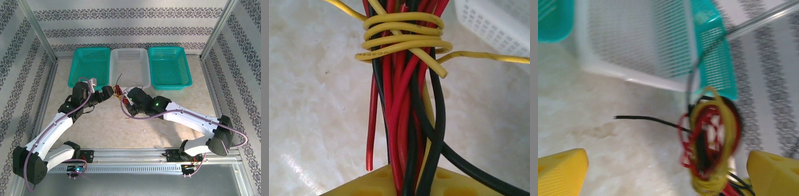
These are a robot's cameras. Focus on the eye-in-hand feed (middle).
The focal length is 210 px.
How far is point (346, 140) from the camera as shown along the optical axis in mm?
280

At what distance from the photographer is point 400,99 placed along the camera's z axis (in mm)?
76

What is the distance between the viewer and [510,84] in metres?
0.288

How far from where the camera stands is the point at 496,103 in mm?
283

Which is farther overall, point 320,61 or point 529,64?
point 320,61

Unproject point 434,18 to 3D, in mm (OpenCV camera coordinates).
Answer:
(13, -29, 75)

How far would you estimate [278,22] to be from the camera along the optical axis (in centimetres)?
32.7

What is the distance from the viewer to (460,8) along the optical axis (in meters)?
0.268

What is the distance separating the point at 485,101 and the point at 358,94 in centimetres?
17.5

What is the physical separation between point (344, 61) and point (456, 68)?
0.160 metres

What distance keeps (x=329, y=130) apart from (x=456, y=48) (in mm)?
211

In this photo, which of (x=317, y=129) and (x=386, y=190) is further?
(x=317, y=129)

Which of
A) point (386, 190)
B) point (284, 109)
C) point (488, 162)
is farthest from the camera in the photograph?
point (284, 109)

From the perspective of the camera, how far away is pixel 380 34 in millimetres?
79

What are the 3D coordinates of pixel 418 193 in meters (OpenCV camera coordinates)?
(0.006, 0.029, 0.064)

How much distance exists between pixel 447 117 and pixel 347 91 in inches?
5.51

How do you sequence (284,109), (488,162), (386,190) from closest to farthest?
(386,190) < (488,162) < (284,109)

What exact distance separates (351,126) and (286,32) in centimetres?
17.7

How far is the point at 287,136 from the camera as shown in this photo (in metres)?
0.284

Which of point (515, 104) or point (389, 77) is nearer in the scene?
point (389, 77)

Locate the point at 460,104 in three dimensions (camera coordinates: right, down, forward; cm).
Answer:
(8.3, 0.8, 28.5)

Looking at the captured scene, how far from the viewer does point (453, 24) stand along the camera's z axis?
0.314 metres

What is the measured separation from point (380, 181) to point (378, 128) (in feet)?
0.679
